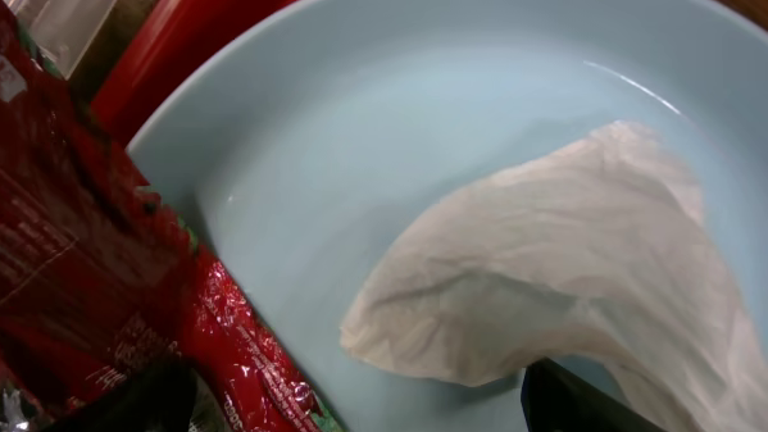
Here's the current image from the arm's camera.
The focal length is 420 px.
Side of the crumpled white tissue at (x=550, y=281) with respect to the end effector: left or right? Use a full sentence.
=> The crumpled white tissue at (x=550, y=281) lies to the gripper's right.
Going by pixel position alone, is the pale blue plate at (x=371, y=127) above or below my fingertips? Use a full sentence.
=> The pale blue plate at (x=371, y=127) appears above the fingertips in the image.
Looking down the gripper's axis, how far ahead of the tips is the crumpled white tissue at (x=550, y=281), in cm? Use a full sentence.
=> Depth-wise, along the approach, the crumpled white tissue at (x=550, y=281) lies in front of the fingers by 1.4 cm.
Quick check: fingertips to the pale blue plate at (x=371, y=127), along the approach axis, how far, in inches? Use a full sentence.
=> Along the tool axis, the pale blue plate at (x=371, y=127) sits beyond the tool tip by 1.2 in.
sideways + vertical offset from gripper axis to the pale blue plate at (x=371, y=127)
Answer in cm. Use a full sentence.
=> Move the gripper 0.4 cm to the right and 5.0 cm up.
